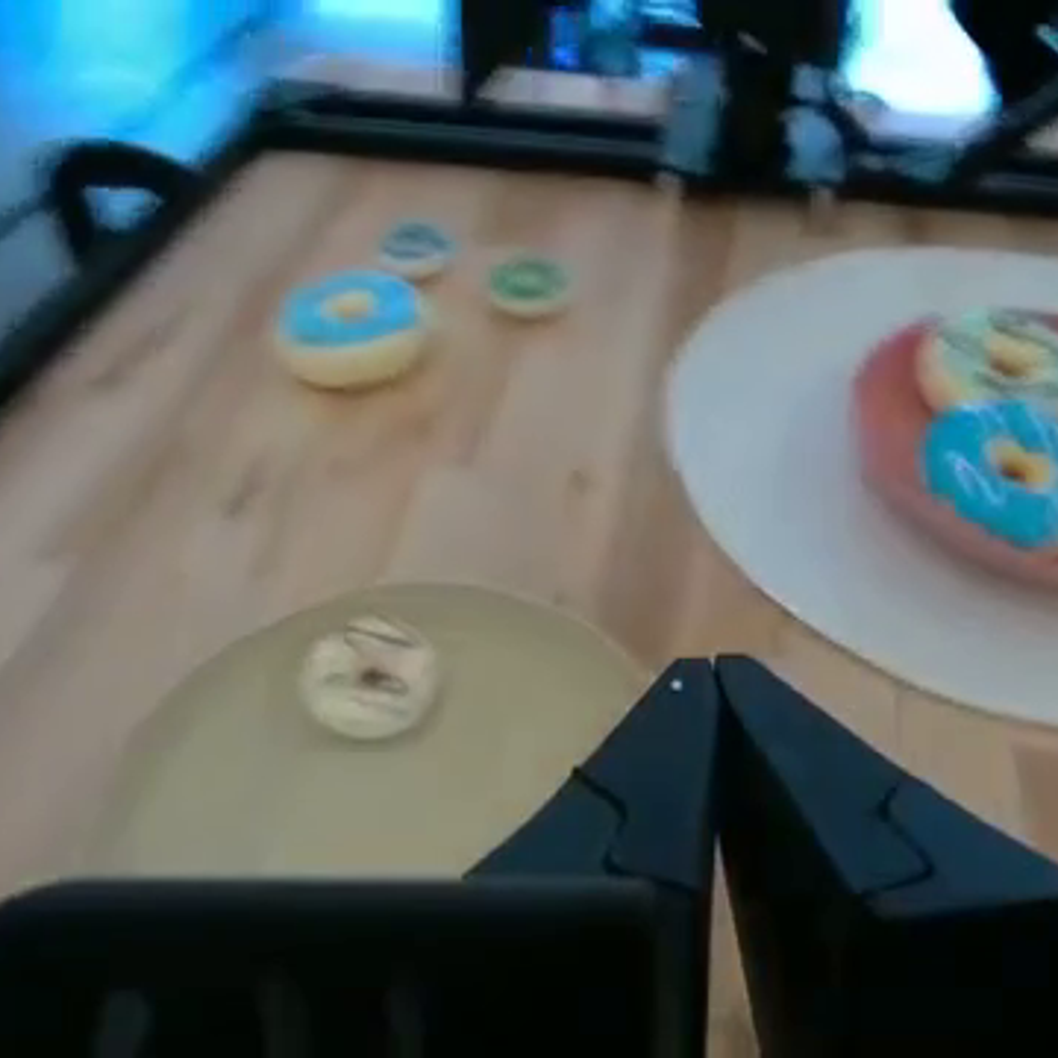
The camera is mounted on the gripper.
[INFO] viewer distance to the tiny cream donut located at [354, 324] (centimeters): 50
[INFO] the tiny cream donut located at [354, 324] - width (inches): 3
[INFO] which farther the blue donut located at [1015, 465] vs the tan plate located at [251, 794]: blue donut
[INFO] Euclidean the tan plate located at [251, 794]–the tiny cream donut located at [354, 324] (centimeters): 27
